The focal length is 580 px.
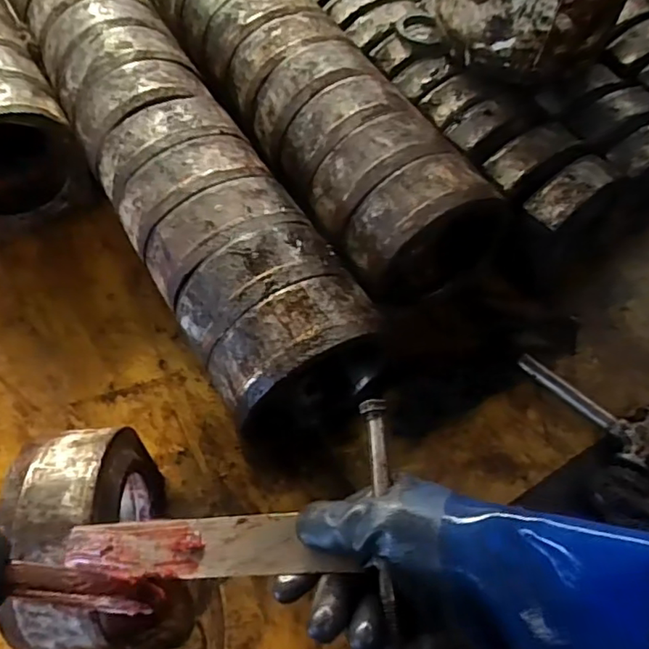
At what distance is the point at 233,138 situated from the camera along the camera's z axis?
31.65 inches

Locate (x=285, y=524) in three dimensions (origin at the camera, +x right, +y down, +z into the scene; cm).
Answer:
(-2.4, 12.3, 35.6)

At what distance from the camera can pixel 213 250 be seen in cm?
69.9

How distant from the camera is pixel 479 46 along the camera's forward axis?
0.837 metres

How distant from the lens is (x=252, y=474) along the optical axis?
79.9 cm

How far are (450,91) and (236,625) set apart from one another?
802 millimetres

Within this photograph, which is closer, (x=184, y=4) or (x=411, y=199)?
(x=411, y=199)

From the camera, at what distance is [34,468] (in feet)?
1.897

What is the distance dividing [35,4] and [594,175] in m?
0.913

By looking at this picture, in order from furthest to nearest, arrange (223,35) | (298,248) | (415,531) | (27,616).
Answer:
(223,35) → (298,248) → (27,616) → (415,531)

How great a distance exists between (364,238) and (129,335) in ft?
1.340

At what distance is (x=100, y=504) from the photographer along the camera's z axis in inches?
22.57

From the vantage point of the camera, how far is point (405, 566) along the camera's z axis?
297 millimetres

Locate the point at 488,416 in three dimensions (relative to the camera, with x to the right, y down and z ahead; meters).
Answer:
(0.235, 0.132, 0.830)

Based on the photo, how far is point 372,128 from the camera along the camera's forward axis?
0.769 meters

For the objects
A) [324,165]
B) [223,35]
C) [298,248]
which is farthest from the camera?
[223,35]

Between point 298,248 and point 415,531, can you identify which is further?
point 298,248

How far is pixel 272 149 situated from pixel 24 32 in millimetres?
482

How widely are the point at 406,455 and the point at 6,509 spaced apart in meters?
0.510

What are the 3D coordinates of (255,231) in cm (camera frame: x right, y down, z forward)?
(-8.4, -11.3, 70.4)

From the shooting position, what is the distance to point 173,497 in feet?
2.595

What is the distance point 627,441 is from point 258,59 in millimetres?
759

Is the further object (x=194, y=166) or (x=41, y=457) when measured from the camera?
(x=194, y=166)
